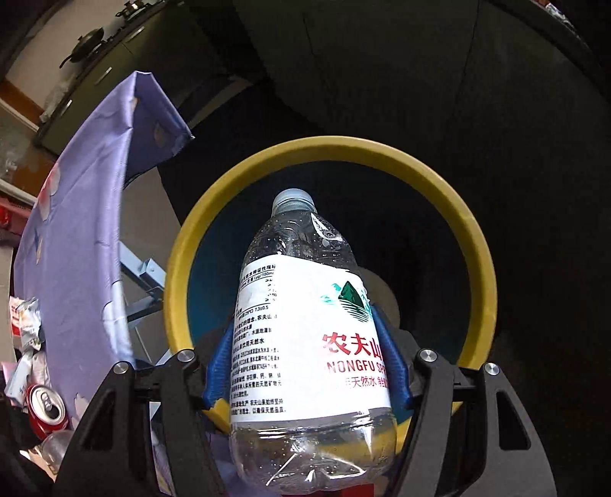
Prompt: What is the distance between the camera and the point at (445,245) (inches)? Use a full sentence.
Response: The z-distance from the camera to the point at (445,245) is 6 inches.

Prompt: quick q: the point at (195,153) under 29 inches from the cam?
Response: nope

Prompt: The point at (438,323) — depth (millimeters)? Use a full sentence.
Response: The point at (438,323) sits 148 millimeters from the camera.

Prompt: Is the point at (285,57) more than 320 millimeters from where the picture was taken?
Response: yep

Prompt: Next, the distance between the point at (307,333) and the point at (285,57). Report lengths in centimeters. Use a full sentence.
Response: The Euclidean distance from the point at (307,333) to the point at (285,57) measures 83 centimeters.

